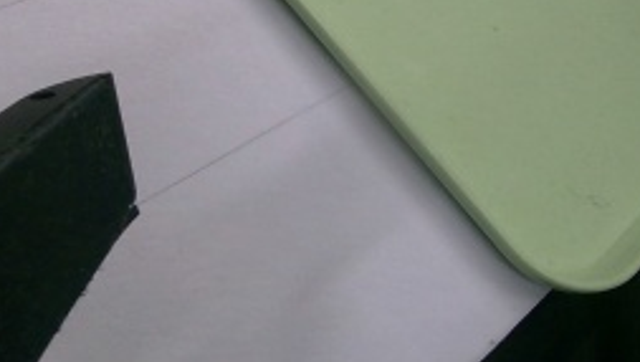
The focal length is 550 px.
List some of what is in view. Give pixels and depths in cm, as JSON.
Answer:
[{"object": "tray", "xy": [532, 6], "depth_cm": 25.0}]

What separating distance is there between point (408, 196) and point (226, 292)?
0.073 metres

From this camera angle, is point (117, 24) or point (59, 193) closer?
point (59, 193)

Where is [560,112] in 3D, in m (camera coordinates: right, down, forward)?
(0.103, -0.029, 0.227)

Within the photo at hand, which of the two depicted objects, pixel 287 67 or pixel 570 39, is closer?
pixel 287 67

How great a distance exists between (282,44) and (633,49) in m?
0.170

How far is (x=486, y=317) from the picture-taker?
0.187 metres

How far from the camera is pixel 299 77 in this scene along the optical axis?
214 mm

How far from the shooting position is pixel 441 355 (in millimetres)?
179

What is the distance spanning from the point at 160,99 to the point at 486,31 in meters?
0.142

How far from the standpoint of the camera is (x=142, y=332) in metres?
0.167

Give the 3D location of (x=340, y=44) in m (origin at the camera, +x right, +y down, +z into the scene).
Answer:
(0.008, -0.054, 0.213)

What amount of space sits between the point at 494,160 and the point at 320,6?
9.6 centimetres

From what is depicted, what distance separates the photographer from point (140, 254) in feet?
0.577

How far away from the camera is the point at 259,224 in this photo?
0.187 metres

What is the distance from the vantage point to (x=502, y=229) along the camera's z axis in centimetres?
19.3

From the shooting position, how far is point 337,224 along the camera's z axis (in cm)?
19.2

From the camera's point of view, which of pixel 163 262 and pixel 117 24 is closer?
pixel 163 262
